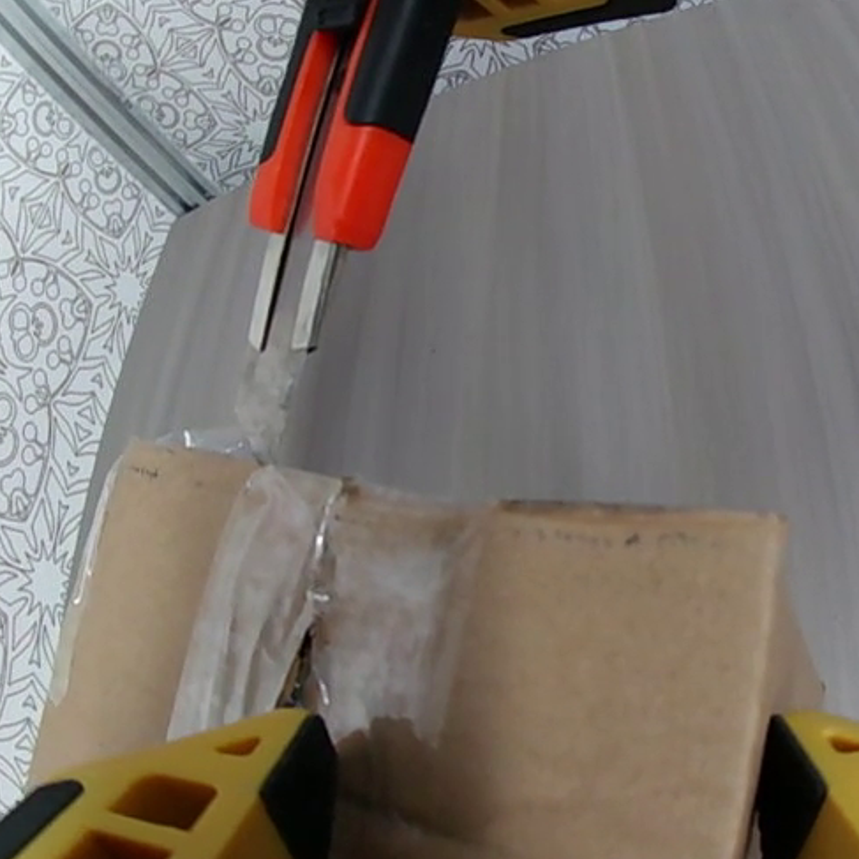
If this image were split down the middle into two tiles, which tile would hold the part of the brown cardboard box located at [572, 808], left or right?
Right.
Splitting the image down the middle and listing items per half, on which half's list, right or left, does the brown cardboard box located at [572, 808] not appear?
Left.
